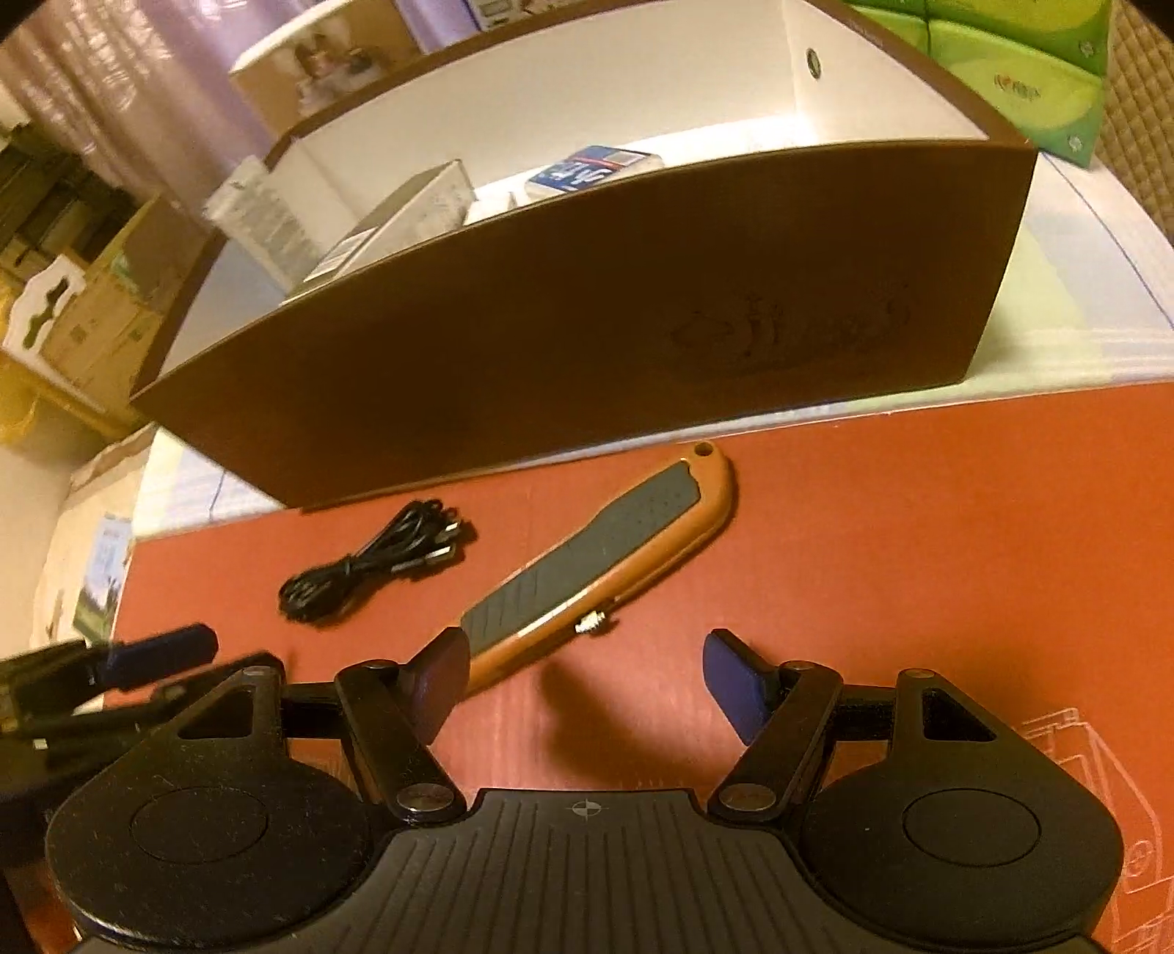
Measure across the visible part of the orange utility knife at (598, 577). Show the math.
Actual span ≈ 3.0 cm
Opposite edges: (568, 537), (618, 603)
Span in the image = √((618 - 568)² + (603 - 537)²) = 83 px
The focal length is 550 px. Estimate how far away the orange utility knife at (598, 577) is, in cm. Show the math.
Distance = focal length × actual span / span in the image = 550 × 3.0 / 83 = 19.9 cm
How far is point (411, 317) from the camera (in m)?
0.151
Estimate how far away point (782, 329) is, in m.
0.164
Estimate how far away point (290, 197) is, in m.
0.279
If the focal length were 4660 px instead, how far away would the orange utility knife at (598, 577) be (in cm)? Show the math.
Distance = focal length × actual span / span in the image = 4660 × 3.0 / 83 = 168.4 cm
